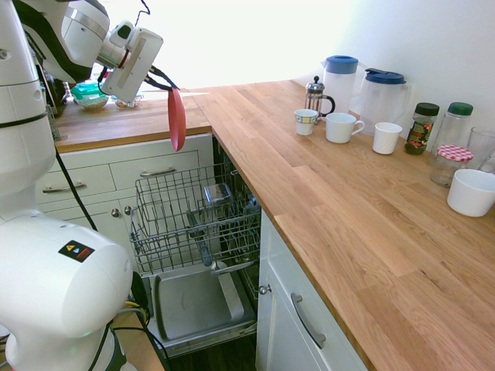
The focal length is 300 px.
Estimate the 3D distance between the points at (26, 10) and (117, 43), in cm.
29.6
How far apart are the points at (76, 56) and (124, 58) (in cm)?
16.6
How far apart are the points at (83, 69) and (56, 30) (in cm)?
13.6
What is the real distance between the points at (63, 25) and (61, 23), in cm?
12.8
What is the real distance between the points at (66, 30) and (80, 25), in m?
0.03
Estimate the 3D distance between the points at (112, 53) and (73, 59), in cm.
15.4
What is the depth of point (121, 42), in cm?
73.0
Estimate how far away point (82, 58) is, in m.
0.62
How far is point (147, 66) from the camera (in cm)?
79.7
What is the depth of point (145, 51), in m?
0.78
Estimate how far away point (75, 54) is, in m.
0.60
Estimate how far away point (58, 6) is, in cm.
45.7
